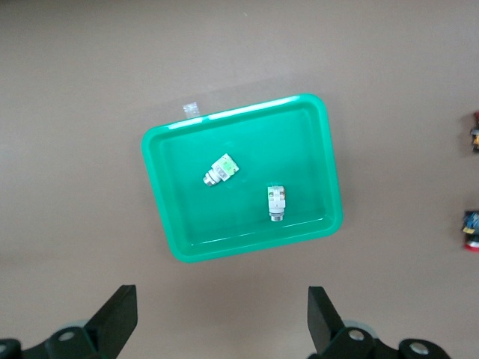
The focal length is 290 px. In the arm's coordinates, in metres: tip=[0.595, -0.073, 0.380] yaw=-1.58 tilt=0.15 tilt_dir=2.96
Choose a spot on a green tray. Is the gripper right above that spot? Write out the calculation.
Green tray: pixel (299, 142)
Spot straight below the gripper: (241, 167)
Gap right in the image ≈ 0.108 m
Gap up in the image ≈ 0.046 m
Image right, in the arm's axes = (cos(yaw), sin(yaw)) = (cos(-1.58), sin(-1.58)) = (-0.009, -1.000)
Image up, in the arm's axes = (-sin(yaw), cos(yaw)) = (1.000, -0.009)
Move = gap right · image right + gap up · image up = 0.108 · (-0.009, -1.000) + 0.046 · (1.000, -0.009) = (0.045, -0.108) m
New position = tip + move = (0.595, -0.073) + (0.045, -0.108) = (0.640, -0.181) m
Distance to move = √(0.045² + (-0.108)²) = 0.117 m
Lined up (within 0.02 m)? 0.117 ≥ 0.02, so no
